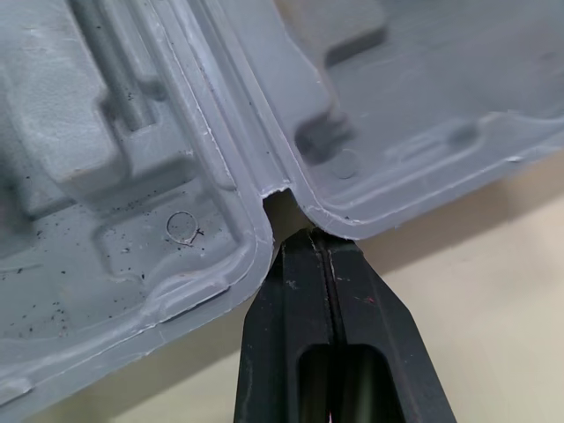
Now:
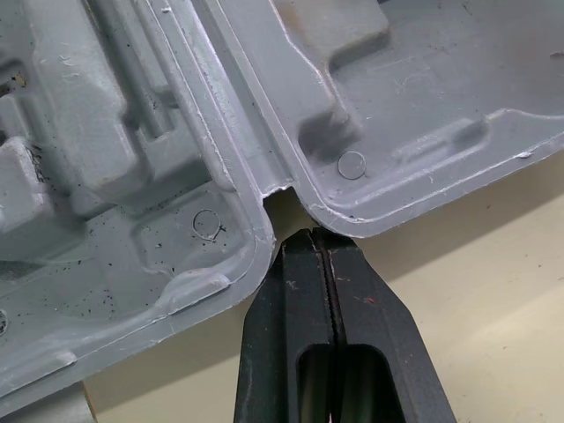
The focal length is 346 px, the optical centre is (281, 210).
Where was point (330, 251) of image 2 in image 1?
on the gripper
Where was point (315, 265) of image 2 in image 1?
on the gripper
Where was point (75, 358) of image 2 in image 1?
moved
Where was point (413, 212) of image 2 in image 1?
moved
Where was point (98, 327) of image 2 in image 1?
moved
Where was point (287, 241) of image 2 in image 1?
on the gripper
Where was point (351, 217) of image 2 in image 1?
moved
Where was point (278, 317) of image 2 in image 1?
on the gripper
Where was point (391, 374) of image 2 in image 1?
on the gripper
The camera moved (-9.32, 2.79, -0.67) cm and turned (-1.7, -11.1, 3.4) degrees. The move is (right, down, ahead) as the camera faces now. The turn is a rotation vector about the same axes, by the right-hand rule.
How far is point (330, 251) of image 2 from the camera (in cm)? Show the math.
Match in image 1: it moves with the camera, so can't triangulate
Depth by eye ≈ 7.8 cm
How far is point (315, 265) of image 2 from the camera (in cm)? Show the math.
Match in image 1: it moves with the camera, so can't triangulate
Depth by eye ≈ 7.4 cm
